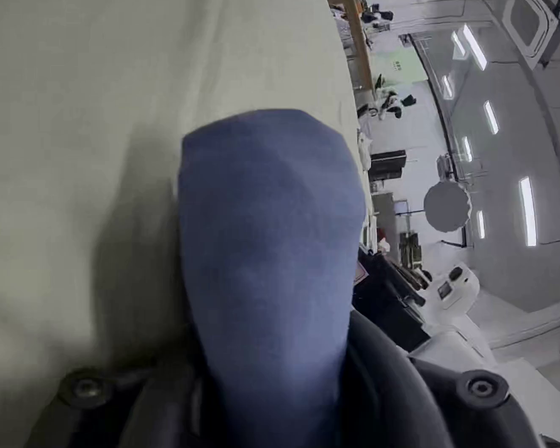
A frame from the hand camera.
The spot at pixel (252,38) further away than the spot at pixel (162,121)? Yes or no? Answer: Yes.
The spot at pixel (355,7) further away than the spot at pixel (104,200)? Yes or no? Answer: Yes.
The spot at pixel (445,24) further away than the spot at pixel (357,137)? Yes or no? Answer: Yes.
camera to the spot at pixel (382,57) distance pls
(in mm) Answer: Roughly 4224 mm.
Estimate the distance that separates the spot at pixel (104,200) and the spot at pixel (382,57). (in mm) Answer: Roughly 6060 mm.
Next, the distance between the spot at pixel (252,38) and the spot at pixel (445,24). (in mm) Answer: Roughly 8141 mm.
